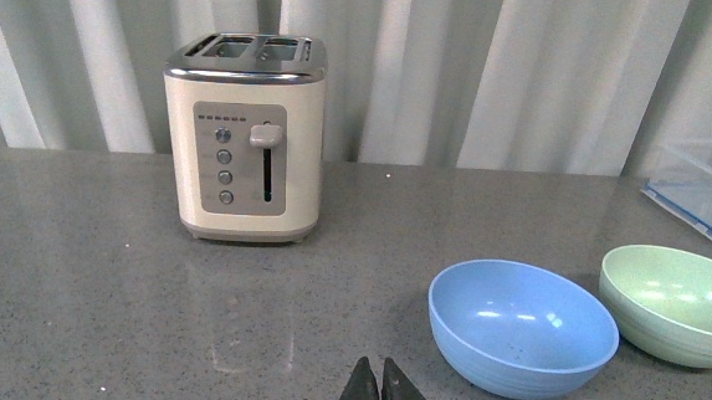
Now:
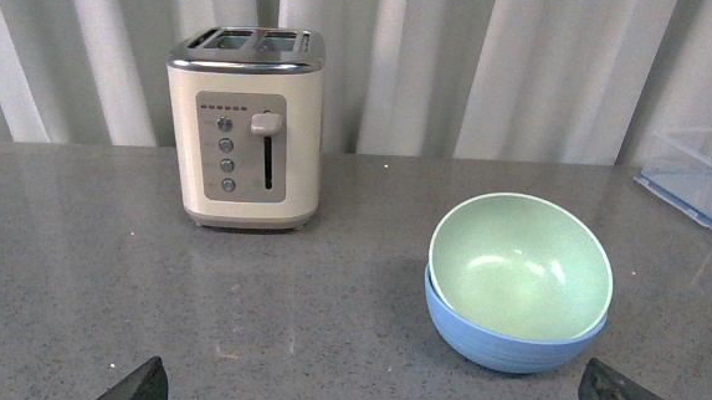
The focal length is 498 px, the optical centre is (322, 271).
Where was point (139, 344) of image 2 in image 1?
[131, 366]
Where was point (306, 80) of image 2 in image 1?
[307, 90]
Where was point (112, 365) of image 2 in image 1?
[102, 389]
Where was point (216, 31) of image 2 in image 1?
[216, 38]
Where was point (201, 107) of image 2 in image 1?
[199, 117]
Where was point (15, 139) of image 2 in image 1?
[10, 145]
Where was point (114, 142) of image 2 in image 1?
[111, 148]
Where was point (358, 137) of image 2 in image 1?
[360, 145]
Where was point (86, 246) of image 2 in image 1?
[79, 259]
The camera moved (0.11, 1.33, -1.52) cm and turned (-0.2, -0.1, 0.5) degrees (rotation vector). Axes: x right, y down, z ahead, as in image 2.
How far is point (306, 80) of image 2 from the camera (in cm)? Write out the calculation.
Same point in image 1: (307, 90)
Lens distortion: small
Corrected for the turn = (307, 90) rotated by (0.2, 0.1, -0.5) degrees = (306, 88)
Shift in y = 88 - 80 = 8 px, too small to triangulate
Estimated depth ≈ 45.3 cm
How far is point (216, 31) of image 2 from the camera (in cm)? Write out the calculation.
Same point in image 1: (216, 38)
Lens distortion: small
Corrected for the turn = (216, 38) rotated by (0.2, 0.1, -0.5) degrees = (215, 37)
Shift in y = 37 - 31 = 6 px, too small to triangulate
Estimated depth ≈ 59.2 cm
